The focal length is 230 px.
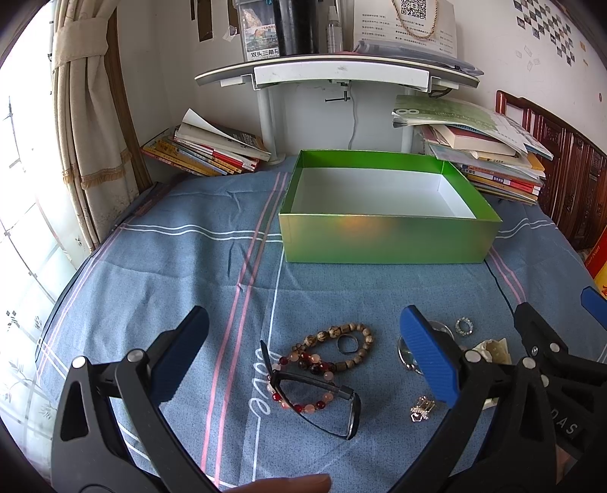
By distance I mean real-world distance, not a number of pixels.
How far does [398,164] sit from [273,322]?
13.21 inches

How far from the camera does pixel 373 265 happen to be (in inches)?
10.82

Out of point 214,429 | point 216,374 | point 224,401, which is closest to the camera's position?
point 214,429

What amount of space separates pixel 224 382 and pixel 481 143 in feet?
1.656

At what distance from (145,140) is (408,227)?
60.3 cm

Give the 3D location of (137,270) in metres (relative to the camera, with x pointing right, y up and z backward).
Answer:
(-0.257, -0.046, -0.292)

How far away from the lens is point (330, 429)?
13.9cm

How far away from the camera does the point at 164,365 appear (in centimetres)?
6.3

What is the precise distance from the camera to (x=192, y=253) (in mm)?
300

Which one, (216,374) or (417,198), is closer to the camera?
(216,374)

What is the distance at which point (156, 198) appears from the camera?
0.465 m

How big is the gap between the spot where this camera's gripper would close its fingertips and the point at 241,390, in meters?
0.117

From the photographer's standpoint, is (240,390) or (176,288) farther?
(176,288)

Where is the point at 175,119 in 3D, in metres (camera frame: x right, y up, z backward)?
(-0.374, 0.356, -0.543)

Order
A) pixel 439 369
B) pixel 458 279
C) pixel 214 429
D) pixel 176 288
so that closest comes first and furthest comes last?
pixel 439 369, pixel 214 429, pixel 458 279, pixel 176 288

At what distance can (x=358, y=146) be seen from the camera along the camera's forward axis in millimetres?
588

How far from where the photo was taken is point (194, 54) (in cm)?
42.2

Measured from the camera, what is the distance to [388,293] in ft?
0.791

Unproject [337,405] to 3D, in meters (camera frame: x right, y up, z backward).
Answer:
(0.029, -0.136, -0.156)

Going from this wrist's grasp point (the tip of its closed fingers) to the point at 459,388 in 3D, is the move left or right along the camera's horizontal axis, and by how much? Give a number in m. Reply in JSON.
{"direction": "right", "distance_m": 0.052}

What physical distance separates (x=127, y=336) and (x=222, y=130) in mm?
494

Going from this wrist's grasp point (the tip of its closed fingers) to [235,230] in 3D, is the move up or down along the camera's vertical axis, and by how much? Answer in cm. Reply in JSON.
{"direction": "up", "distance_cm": 5.1}

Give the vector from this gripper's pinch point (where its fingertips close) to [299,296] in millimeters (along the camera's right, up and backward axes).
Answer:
(-4, -26, -118)

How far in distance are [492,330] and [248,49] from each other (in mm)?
574

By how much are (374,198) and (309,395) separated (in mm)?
319

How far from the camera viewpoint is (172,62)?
430mm

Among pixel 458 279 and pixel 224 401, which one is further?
pixel 458 279
